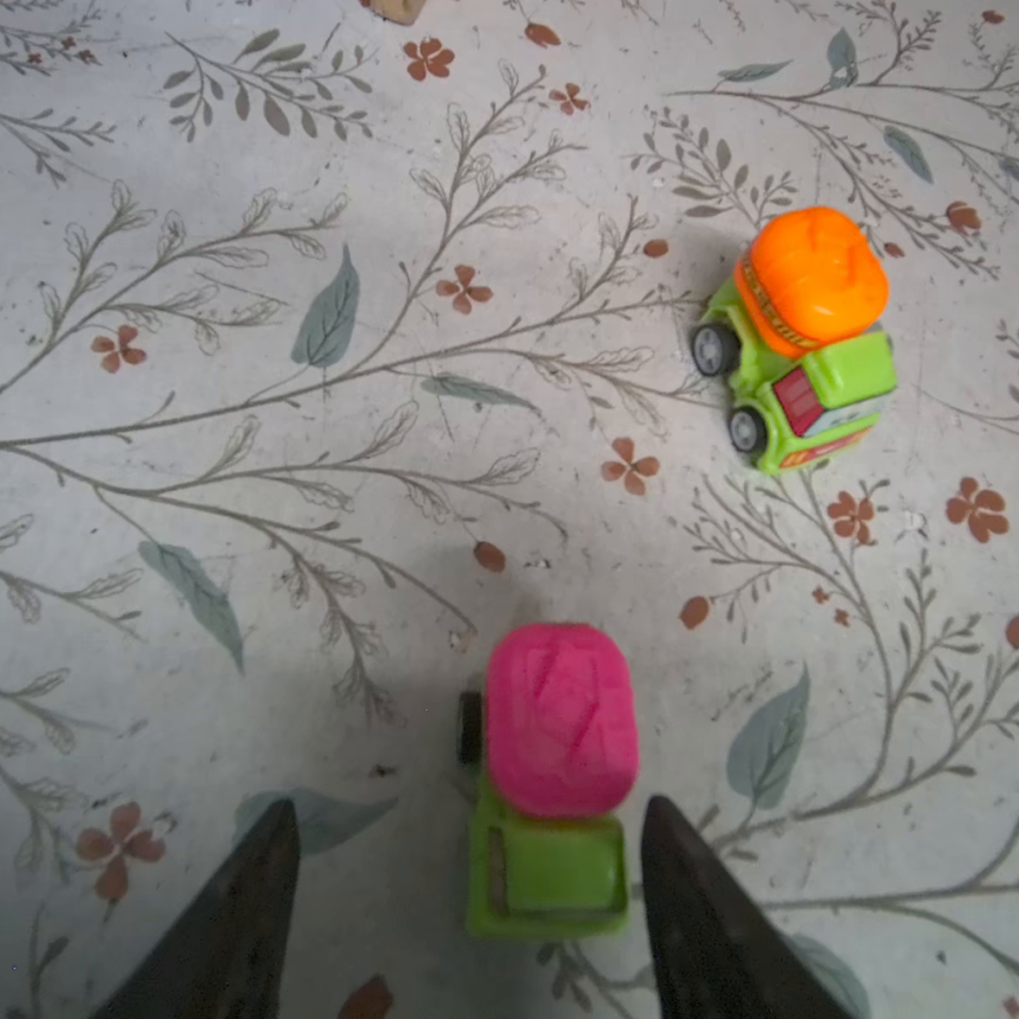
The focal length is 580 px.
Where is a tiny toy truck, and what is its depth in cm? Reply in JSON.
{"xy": [781, 336], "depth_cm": 13.2}
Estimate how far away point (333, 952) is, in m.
0.110
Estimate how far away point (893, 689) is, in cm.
13.6
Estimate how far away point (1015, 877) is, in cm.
12.6
